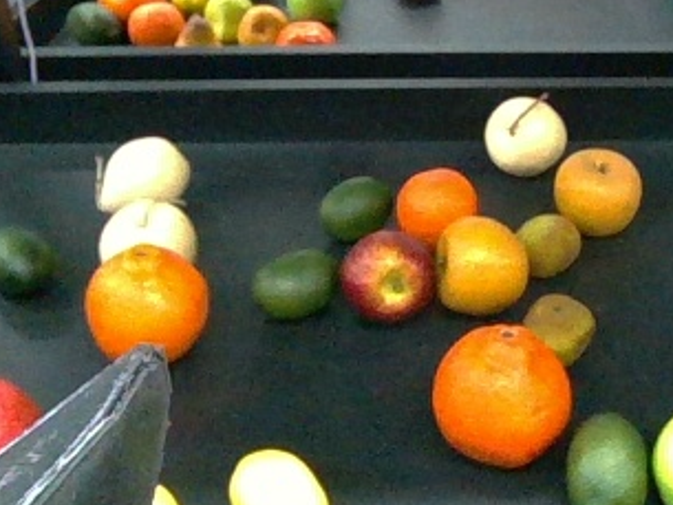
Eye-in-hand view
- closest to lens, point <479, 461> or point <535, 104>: point <479, 461>
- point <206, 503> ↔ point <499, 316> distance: 11.5 inches
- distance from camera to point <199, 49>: 44.5 inches
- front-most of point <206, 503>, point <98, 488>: point <98, 488>
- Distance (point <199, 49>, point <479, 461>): 27.6 inches
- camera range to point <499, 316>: 30.3 inches
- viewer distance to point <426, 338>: 29.6 inches
